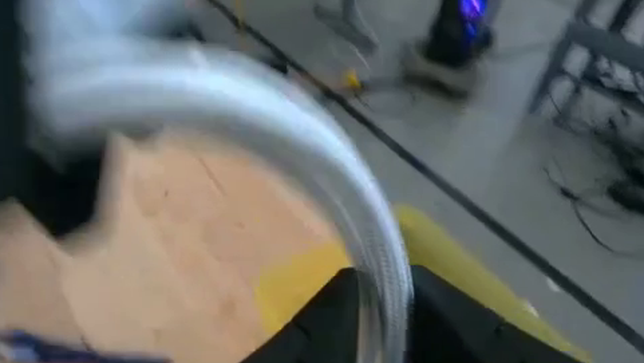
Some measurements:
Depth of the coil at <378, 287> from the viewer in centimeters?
around 9.4 cm

